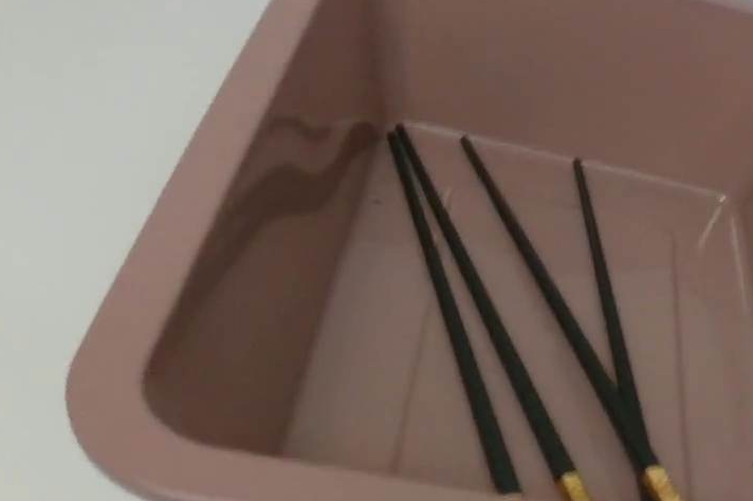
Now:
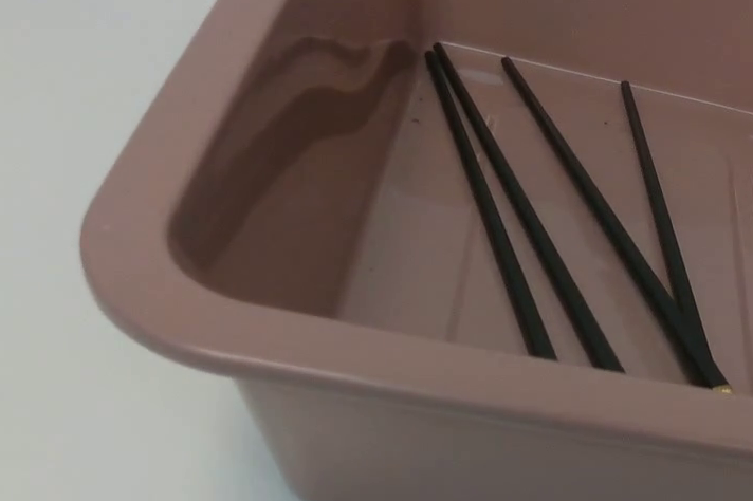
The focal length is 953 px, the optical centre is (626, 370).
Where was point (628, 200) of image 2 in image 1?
[576, 278]
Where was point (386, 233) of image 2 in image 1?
[347, 317]
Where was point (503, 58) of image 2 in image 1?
[462, 137]
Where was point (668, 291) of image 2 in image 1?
[611, 376]
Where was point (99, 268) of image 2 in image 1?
[84, 421]
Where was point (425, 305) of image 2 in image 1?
[383, 390]
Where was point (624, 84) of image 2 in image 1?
[577, 162]
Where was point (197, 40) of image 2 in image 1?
[171, 183]
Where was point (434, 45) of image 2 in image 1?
[396, 126]
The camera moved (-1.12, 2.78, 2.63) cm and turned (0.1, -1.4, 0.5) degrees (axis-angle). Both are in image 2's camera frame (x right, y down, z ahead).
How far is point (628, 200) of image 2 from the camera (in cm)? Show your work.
Match in image 1: (576, 278)
Lens distortion: small
Without the rotation = (576, 278) rotated by (-0.1, 1.4, -0.5) degrees = (599, 280)
Parallax in y = 280 - 200 = 80 px
Pixels from centre = 280 - 370 = -90 px
Depth = (focal length * move down - pixels from centre * move ahead) / parallax = (953 * 2.78 - (-90) * 2.63) / 80 = (2649.34 - (-236.7)) / 80 = 2886.04 / 80 = 36.1 cm
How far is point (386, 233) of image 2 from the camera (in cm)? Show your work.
Match in image 1: (347, 317)
Lens distortion: small
Without the rotation = (347, 317) rotated by (-0.1, 1.4, -0.5) degrees = (372, 321)
Parallax in y = 321 - 233 = 88 px
Pixels from centre = 321 - 370 = -49 px
Depth = (focal length * move down - pixels from centre * move ahead) / parallax = (953 * 2.78 - (-49) * 2.63) / 88 = (2649.34 - (-128.87)) / 88 = 2778.21 / 88 = 31.6 cm
